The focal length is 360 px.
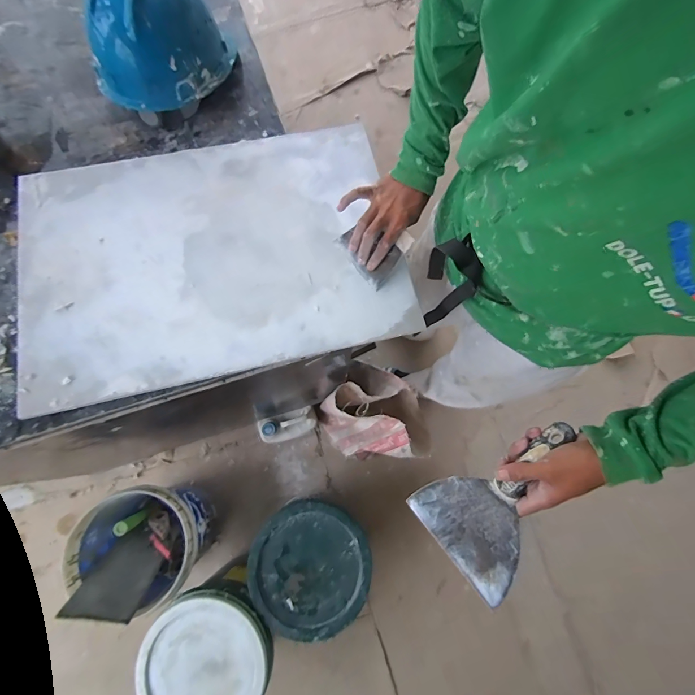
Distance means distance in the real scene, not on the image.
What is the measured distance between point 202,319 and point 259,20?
197.1 cm

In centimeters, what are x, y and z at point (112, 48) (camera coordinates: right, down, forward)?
(-36.9, -46.9, 56.1)

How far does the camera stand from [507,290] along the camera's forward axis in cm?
42.6

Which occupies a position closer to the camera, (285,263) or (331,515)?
(285,263)

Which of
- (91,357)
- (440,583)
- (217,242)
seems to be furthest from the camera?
(440,583)

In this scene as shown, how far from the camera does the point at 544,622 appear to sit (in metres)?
1.208

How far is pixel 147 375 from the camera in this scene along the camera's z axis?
51.7 cm

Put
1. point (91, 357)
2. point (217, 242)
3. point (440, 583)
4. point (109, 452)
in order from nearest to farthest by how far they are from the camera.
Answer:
point (91, 357) → point (217, 242) → point (109, 452) → point (440, 583)

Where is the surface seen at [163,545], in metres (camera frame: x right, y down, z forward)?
(-0.507, 0.546, 0.985)

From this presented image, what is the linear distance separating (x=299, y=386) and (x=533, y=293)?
74.7 cm

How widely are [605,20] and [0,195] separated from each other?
82.3cm

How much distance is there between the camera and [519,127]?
10.32 inches

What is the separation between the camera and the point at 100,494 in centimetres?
116.5

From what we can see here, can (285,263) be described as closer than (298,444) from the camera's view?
Yes

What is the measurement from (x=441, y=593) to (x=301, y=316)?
1109 mm

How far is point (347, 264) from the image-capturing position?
57.8cm

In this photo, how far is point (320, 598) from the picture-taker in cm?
87.1

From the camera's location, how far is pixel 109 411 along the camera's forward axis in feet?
1.703

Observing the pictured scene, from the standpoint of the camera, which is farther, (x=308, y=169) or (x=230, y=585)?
(x=230, y=585)

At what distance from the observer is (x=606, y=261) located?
0.274 meters

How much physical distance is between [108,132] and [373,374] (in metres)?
0.834

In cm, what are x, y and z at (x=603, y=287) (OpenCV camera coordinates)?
(21.0, -4.9, 29.3)

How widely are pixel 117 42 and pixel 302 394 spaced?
0.799 metres
